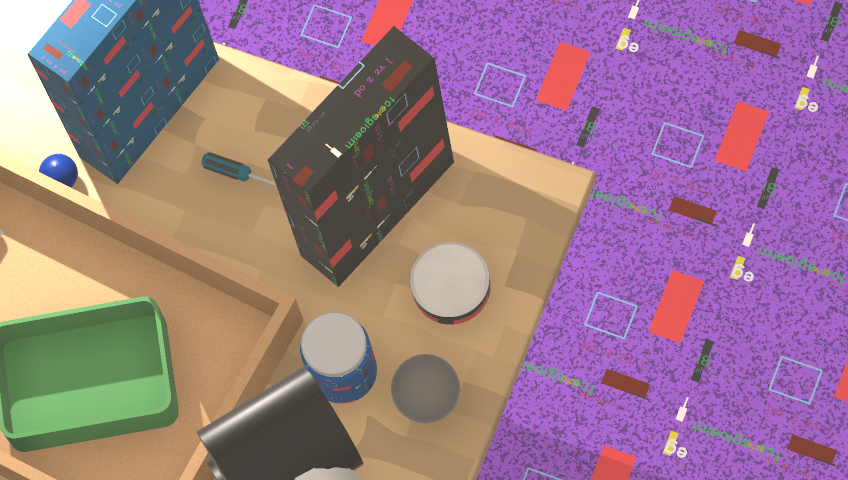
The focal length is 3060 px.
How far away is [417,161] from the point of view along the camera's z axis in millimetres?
3250

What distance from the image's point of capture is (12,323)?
3.27 m

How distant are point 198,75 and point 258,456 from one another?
0.82 m

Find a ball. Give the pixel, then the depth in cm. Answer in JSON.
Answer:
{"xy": [60, 169], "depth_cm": 334.2}

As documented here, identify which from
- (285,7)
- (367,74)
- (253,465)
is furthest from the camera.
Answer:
(285,7)

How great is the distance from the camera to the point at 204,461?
3.19m

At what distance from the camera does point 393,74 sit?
307.4cm

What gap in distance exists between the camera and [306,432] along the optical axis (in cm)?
266.9

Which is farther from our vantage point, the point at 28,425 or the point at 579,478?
the point at 579,478

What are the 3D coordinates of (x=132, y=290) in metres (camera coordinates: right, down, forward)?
(-0.317, 0.055, 3.330)

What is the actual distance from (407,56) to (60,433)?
55.9cm

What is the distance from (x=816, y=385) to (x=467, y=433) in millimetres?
940

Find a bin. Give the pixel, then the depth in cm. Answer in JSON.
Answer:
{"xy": [86, 374], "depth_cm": 329.9}

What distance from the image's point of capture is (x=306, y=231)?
3200 millimetres

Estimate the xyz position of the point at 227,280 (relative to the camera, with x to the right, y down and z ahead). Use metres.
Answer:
(-0.210, 0.043, 3.261)

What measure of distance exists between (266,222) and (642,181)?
955 mm

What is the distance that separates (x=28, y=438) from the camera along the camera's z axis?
323.5cm

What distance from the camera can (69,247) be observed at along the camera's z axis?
3.35 meters

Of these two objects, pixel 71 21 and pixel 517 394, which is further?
pixel 517 394
